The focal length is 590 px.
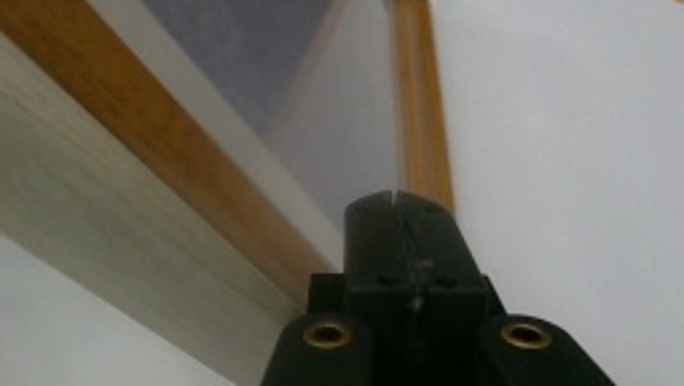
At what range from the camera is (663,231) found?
23.1 centimetres

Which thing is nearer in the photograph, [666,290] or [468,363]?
[468,363]

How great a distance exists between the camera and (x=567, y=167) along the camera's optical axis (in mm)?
255

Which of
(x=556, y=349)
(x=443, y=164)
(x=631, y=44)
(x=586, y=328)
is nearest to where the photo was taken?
(x=556, y=349)

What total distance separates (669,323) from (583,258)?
0.04 metres

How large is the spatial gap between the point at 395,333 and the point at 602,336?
0.498 feet

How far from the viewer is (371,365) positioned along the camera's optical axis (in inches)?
2.62

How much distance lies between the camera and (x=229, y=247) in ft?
0.27

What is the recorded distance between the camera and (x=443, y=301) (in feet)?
0.26

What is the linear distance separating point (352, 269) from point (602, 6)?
0.31 meters

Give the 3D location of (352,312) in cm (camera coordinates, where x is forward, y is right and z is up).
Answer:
(8.0, 0.1, -1.6)

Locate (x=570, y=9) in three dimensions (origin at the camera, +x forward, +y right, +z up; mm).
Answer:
(331, 127, 102)

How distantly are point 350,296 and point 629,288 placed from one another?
0.565 feet

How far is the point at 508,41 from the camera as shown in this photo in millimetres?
313

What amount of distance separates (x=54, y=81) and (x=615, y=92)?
277 millimetres

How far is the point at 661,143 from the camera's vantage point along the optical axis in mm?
261

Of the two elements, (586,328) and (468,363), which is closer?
(468,363)

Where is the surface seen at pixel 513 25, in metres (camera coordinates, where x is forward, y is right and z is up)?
(0.322, 0.093, 0.091)

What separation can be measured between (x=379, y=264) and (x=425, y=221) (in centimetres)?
2.0

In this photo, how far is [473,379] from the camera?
0.07 metres

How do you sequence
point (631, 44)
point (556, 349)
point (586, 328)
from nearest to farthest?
point (556, 349) → point (586, 328) → point (631, 44)

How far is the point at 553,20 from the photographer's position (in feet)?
1.06

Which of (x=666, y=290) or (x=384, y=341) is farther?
(x=666, y=290)
